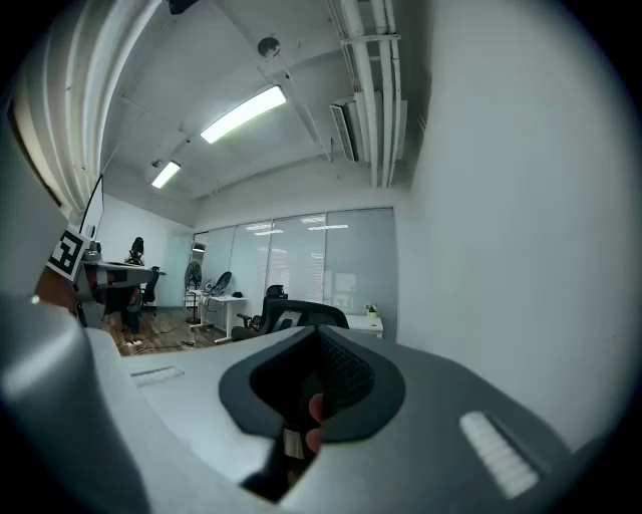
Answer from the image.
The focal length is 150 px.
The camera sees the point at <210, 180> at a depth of 3.11 metres.
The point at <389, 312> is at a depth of 1.89 metres.
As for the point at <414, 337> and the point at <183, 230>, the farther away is the point at <183, 230>.
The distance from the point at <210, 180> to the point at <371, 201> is 3.79 metres.
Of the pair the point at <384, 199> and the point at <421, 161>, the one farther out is the point at <384, 199>.
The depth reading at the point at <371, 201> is 2.26 metres.
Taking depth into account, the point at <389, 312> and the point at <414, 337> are 0.47 metres apart.
